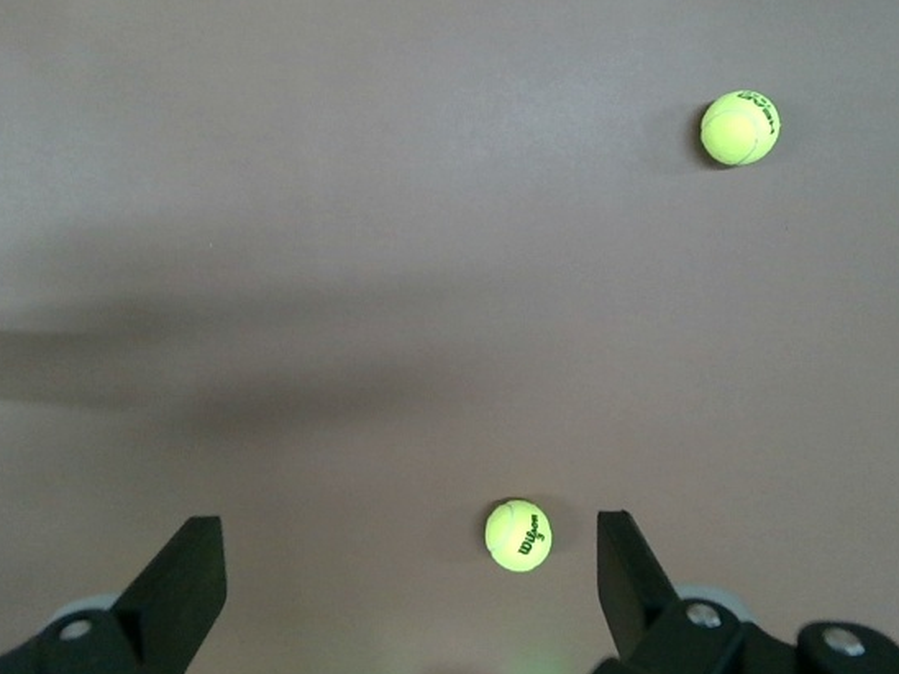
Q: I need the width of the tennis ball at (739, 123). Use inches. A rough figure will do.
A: Approximately 3 inches.
